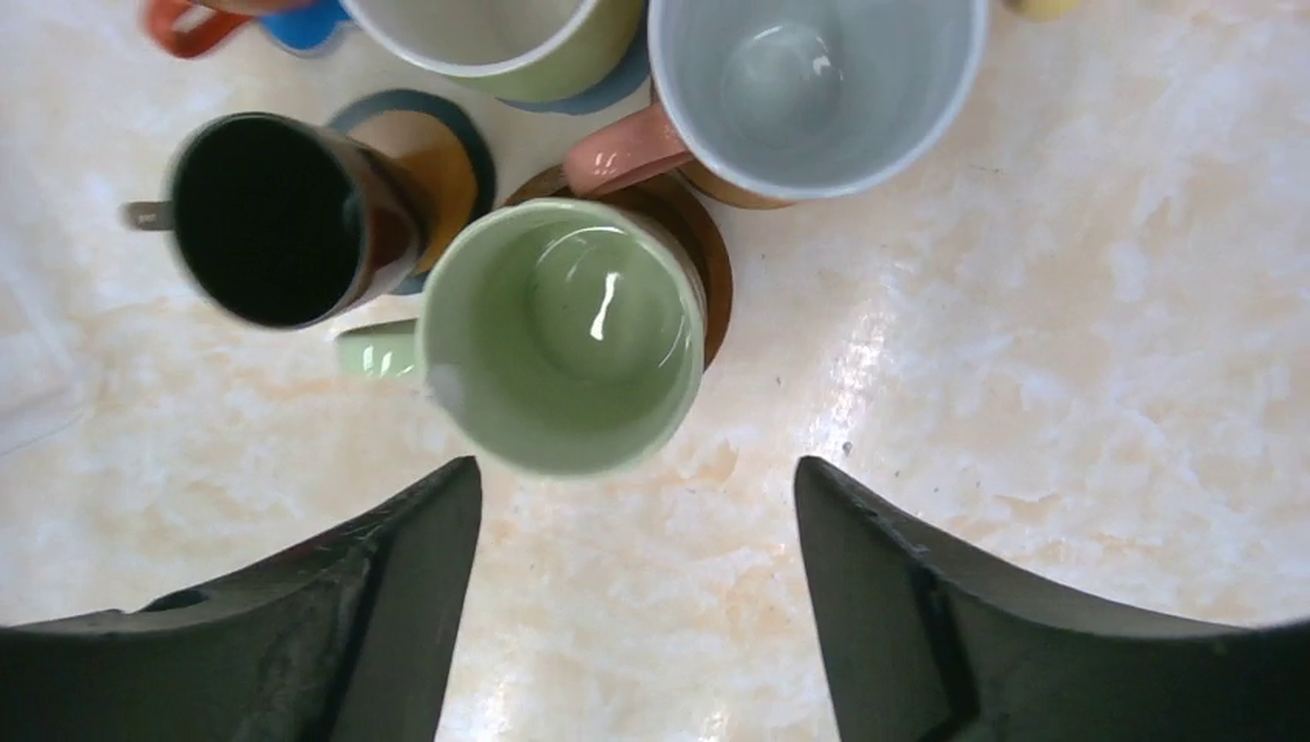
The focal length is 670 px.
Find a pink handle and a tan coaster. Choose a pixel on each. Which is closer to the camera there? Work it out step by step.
Pink handle: at (634, 150), depth ~ 19.3 cm
Tan coaster: at (657, 197), depth ~ 27.1 cm
Depths: 19.3 < 27.1
Answer: pink handle
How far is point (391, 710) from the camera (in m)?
0.10
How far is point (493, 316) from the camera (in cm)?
24.5
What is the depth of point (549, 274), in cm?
28.6
